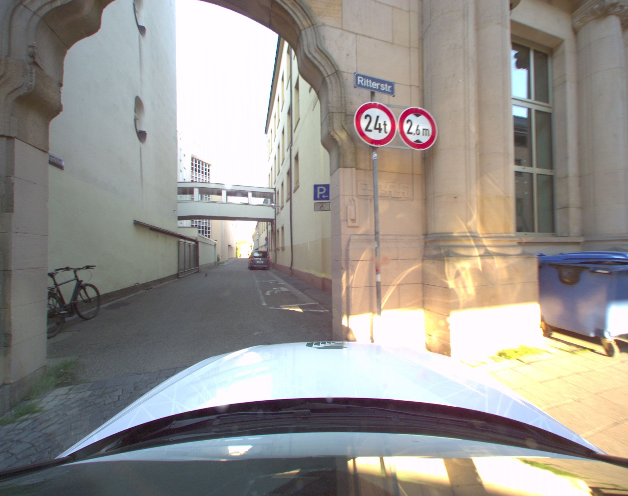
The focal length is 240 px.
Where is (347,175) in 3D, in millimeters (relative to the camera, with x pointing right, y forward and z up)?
(480, 3450, 1006)

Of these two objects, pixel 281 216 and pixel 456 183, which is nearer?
pixel 456 183

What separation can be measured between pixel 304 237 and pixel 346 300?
805 centimetres

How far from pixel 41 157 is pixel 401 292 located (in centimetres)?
451

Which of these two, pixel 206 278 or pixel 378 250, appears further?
pixel 206 278

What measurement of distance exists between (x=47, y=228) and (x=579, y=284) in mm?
6715

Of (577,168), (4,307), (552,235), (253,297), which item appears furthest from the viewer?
(253,297)

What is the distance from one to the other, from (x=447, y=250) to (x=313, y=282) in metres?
6.89

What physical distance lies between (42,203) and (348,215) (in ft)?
11.3

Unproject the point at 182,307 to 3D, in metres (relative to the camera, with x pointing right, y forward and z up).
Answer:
(-3.08, 5.83, -1.38)

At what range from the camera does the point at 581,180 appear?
459cm

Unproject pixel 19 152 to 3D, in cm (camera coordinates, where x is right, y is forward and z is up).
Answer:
(-289, 251, 92)

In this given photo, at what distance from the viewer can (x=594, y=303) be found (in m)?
3.18

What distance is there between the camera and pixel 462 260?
3180 millimetres

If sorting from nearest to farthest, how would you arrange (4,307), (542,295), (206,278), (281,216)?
(4,307)
(542,295)
(206,278)
(281,216)

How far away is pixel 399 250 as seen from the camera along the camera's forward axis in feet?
11.6

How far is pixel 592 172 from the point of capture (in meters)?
4.43

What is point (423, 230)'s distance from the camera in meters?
3.72

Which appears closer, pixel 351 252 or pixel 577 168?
pixel 351 252

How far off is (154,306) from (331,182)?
5.20 meters

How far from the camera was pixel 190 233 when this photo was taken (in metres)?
18.9

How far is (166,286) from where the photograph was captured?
9.66m

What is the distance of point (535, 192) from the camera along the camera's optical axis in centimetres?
531
